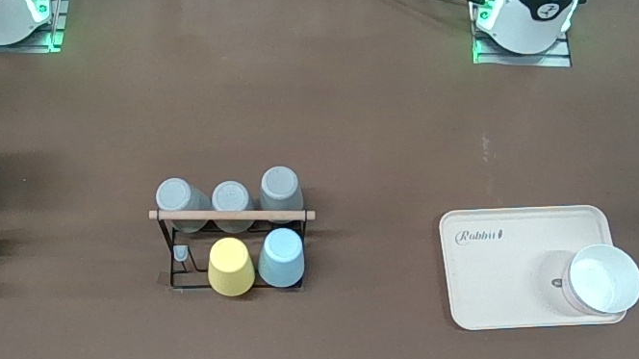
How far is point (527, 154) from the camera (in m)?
1.186
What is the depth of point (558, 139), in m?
1.195
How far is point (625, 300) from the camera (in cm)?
106.9
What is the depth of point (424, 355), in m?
1.066
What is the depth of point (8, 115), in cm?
122.0
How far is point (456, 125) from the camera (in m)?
1.209
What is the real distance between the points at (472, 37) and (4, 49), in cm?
95.5
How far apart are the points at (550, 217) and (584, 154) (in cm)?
15.6
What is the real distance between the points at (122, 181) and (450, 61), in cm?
69.3
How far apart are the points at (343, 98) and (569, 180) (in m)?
0.451
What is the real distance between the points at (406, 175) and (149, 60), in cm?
55.9
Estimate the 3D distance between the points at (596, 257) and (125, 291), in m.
0.821
